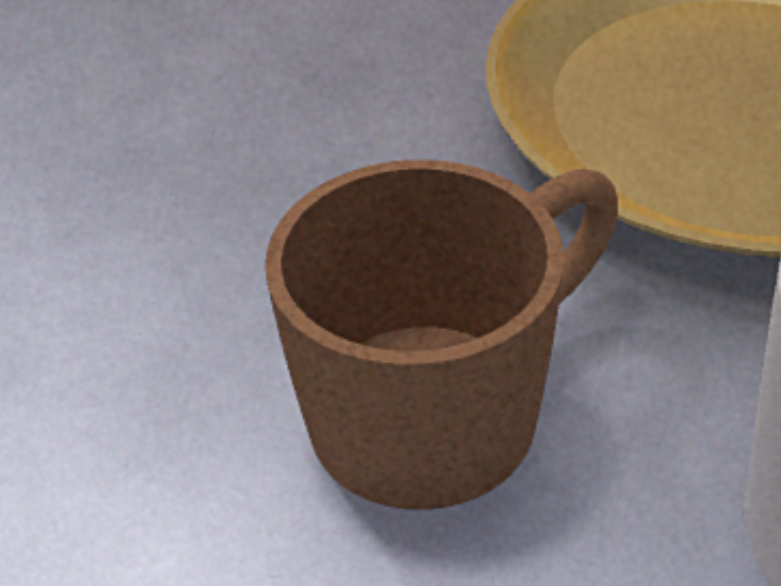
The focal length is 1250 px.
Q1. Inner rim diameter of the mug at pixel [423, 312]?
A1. around 68mm

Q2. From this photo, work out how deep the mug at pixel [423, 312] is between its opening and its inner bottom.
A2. around 59mm

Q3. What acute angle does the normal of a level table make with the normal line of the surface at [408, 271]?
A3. around 85°

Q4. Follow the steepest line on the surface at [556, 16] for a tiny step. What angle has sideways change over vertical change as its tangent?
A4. around 56°

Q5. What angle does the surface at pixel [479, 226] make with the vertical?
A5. around 3°

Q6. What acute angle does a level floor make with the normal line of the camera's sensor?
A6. around 45°

